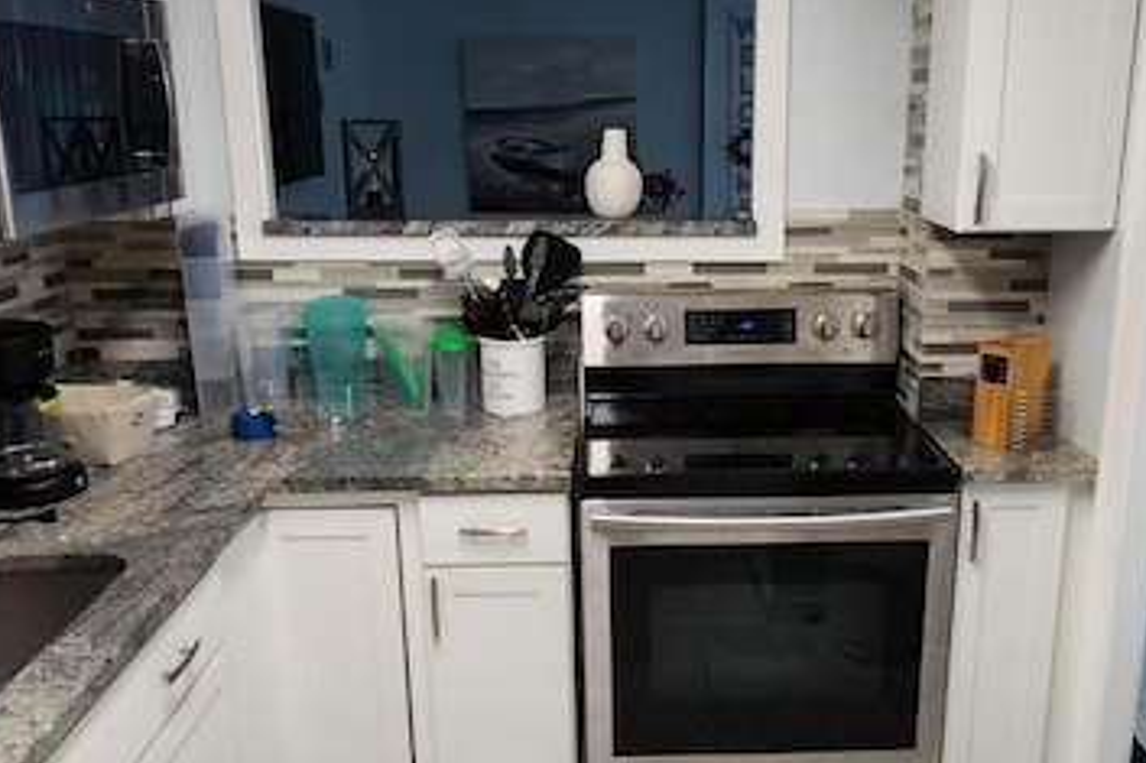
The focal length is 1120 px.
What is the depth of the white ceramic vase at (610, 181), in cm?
274.2
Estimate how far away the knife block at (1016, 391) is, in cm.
236.7
